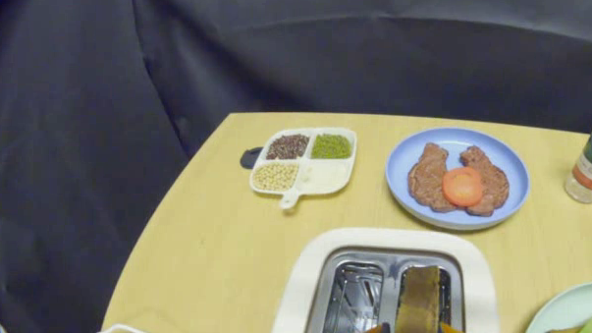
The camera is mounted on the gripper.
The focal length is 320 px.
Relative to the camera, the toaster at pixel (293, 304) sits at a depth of 16 centimeters.
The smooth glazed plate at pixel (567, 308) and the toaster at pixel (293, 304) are 29 centimeters apart.
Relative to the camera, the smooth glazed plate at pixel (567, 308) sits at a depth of 21 centimeters.
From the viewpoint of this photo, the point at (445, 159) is 44 centimeters away.
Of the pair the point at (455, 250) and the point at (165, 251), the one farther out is the point at (165, 251).
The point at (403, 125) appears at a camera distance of 55 centimeters.
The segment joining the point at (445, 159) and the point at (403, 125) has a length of 14 centimeters.
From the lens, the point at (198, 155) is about 60 centimeters away.
